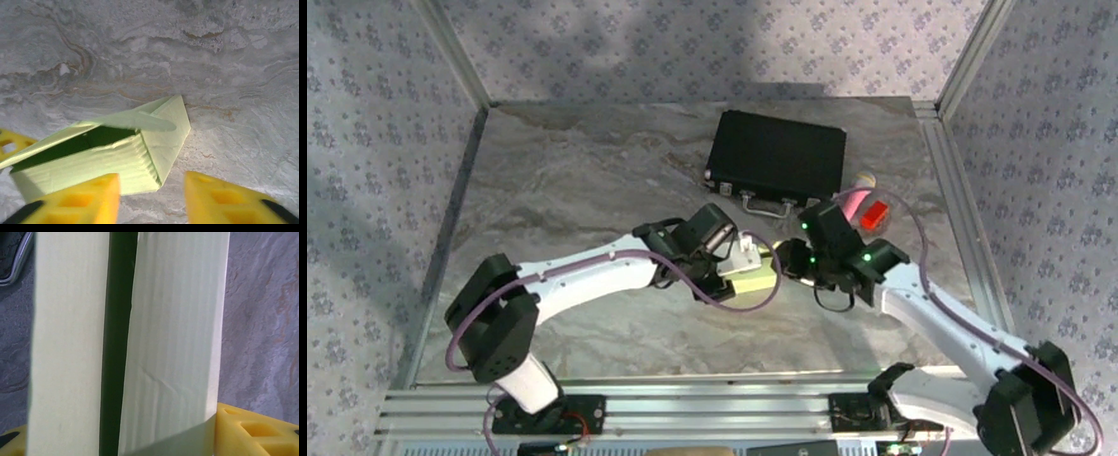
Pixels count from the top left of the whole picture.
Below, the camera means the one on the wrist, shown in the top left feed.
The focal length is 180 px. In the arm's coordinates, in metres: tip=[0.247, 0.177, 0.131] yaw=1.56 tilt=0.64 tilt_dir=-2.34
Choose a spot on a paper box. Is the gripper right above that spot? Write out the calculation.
Paper box: at (103, 163)
Spot straight below the gripper: (202, 143)
Offset right in the image ≈ -0.039 m
Offset up in the image ≈ 0.003 m
Image right, in the arm's axes = (cos(yaw), sin(yaw)) = (cos(1.56), sin(1.56)) = (0.011, 1.000)
Image up, in the arm's axes = (-sin(yaw), cos(yaw)) = (-1.000, 0.011)
Move = offset right × image right + offset up × image up = -0.039 × (0.011, 1.000) + 0.003 × (-1.000, 0.011) = (-0.003, -0.039) m
Goal = tip + move = (0.247, 0.177) + (-0.003, -0.039) = (0.244, 0.138) m
Length of the move = √((-0.003)² + (-0.039)²) = 0.039 m
Lined up (within 0.02 m)? 0.039 ≥ 0.02, so no
